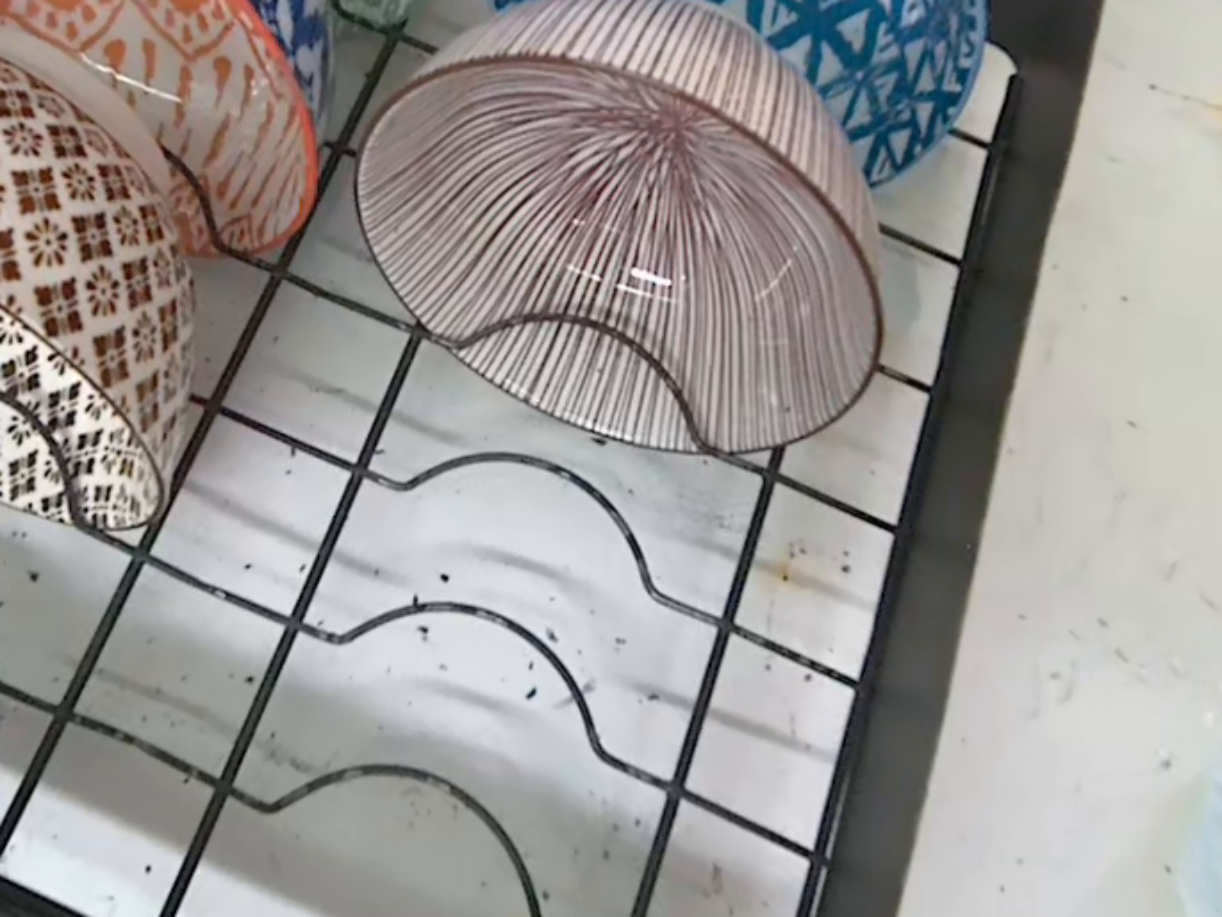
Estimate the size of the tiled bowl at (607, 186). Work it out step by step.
Real size ≈ 11.3 cm
Edges: (451, 42), (830, 420)
Size in the image = √((830 - 451)² + (420 - 42)²) = 535 px
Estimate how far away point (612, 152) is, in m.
0.29
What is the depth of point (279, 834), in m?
0.27
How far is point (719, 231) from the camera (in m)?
0.29
